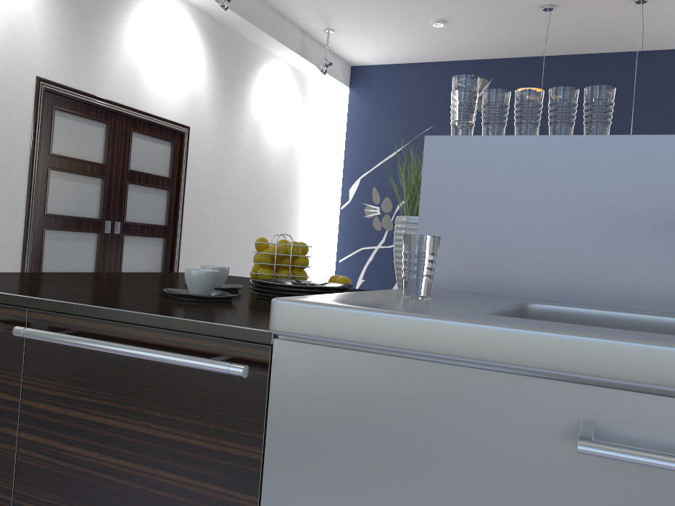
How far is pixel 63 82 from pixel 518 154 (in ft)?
13.8

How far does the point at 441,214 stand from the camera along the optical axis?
5.34 feet

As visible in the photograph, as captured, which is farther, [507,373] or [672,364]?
[507,373]

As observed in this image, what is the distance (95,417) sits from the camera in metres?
1.16

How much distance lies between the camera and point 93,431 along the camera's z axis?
3.80 feet

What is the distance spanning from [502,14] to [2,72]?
4661 mm

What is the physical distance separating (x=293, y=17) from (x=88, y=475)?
6609mm

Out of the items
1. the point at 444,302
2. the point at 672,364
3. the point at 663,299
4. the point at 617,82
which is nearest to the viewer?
the point at 672,364

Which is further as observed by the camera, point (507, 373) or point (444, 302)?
point (444, 302)

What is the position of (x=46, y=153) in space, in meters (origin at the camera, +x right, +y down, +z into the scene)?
(-2.15, -0.74, 4.73)

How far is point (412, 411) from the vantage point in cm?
91

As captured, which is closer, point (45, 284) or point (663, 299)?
point (663, 299)

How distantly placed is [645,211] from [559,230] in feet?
0.61

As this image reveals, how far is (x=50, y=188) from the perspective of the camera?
4804 mm

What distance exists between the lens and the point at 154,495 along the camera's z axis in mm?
1098

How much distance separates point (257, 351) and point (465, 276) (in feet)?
2.41

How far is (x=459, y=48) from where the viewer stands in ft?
25.2

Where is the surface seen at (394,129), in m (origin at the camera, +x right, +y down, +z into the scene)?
(0.75, -1.63, 8.46)

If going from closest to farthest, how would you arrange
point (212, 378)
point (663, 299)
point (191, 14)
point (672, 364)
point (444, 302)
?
point (672, 364) < point (212, 378) < point (444, 302) < point (663, 299) < point (191, 14)

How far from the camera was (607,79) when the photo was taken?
7.40 metres

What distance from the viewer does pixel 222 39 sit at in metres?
6.55

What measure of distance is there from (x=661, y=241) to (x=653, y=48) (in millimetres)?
6759

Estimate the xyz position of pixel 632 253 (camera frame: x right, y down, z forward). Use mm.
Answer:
(661, 1, 1443)
